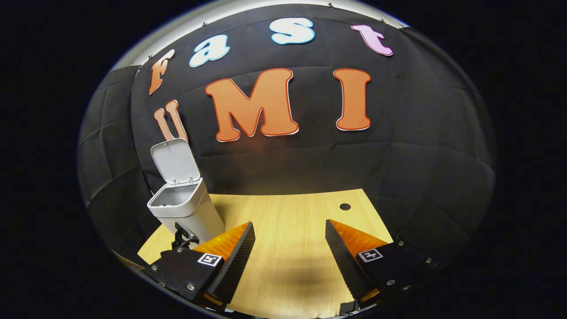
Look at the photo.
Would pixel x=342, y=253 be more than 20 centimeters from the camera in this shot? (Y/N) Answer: N
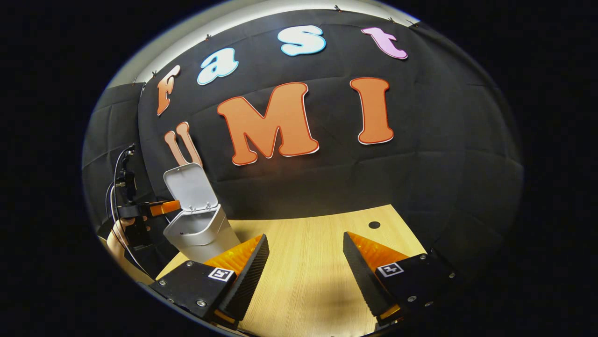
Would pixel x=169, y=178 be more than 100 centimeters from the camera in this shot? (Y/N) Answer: N
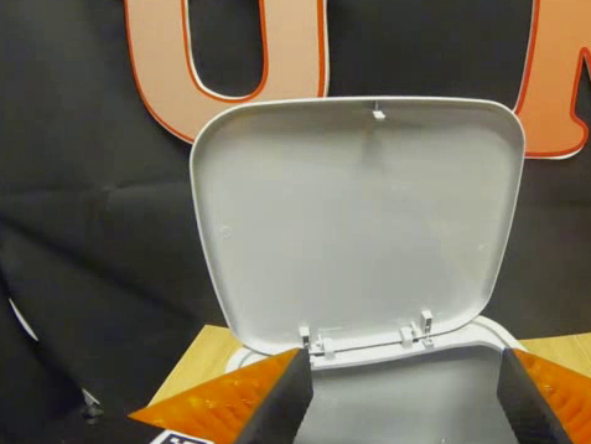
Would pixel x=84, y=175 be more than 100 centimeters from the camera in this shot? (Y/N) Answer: N
